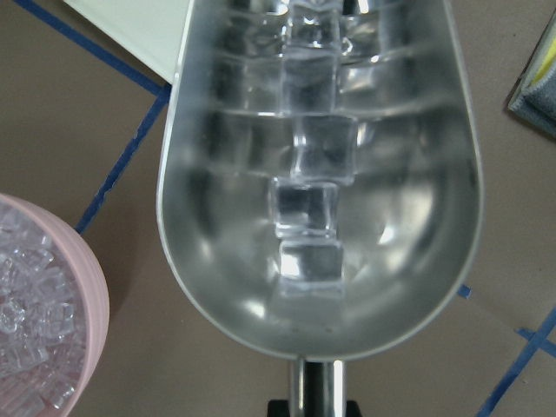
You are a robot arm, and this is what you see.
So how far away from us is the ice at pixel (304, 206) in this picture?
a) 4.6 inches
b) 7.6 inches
a
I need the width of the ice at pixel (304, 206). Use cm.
1.9 centimeters
